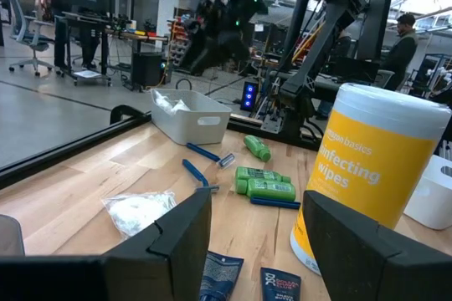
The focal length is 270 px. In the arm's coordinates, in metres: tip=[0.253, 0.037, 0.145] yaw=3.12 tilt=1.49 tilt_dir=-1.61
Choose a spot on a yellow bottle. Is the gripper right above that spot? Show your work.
Yellow bottle: at (375, 176)
Spot straight below the gripper: below the image
Error right in the image ≈ 0.118 m
Error up in the image ≈ 0.108 m
Image right, in the arm's axes = (cos(yaw), sin(yaw)) = (cos(3.12), sin(3.12)) = (-1.000, 0.022)
Image up, in the arm's axes = (-sin(yaw), cos(yaw)) = (-0.022, -1.000)
Move = error right × image right + error up × image up = 0.118 × (-1.000, 0.022) + 0.108 × (-0.022, -1.000) = (-0.120, -0.105) m
Goal = tip + move = (0.253, 0.037) + (-0.120, -0.105) = (0.133, -0.068) m
Length of the move = √((-0.120)² + (-0.105)²) = 0.159 m
Lined up (within 0.02 m)? 0.159 ≥ 0.02, so no
